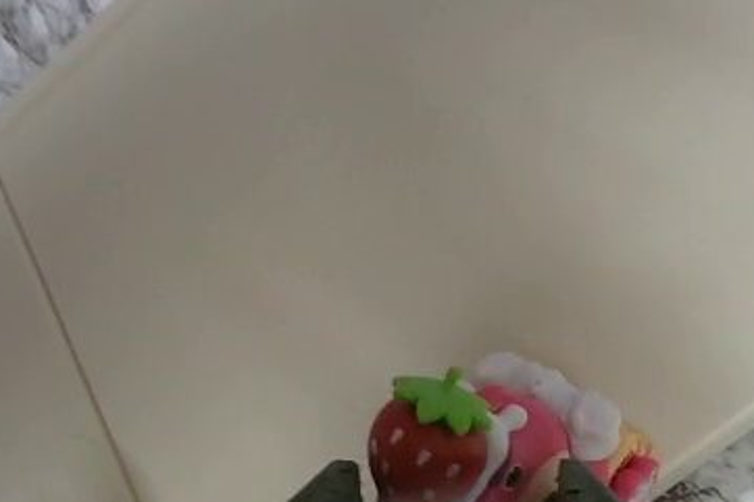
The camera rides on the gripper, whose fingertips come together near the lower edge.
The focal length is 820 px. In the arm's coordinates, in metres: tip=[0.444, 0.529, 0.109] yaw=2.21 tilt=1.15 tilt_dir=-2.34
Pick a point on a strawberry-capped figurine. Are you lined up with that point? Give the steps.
Strawberry-capped figurine: at (475, 484)
Spot straight below the gripper: (457, 479)
Error right in the image ≈ 0.006 m
Error up in the image ≈ -0.002 m
Image right, in the arm's axes = (cos(yaw), sin(yaw)) = (cos(2.21), sin(2.21)) = (-0.597, 0.803)
Image up, in the arm's axes = (-sin(yaw), cos(yaw)) = (-0.803, -0.597)
Move = error right * image right + error up * image up = 0.006 * (-0.597, 0.803) + (-0.002) * (-0.803, -0.597) = (-0.002, 0.006) m
Target = tip + move = (0.444, 0.529) + (-0.002, 0.006) = (0.442, 0.535) m
Distance to move = sqrt((-0.002)^2 + 0.006^2) = 0.006 m
Lined up (within 0.02 m)? 0.006 < 0.02, so yes
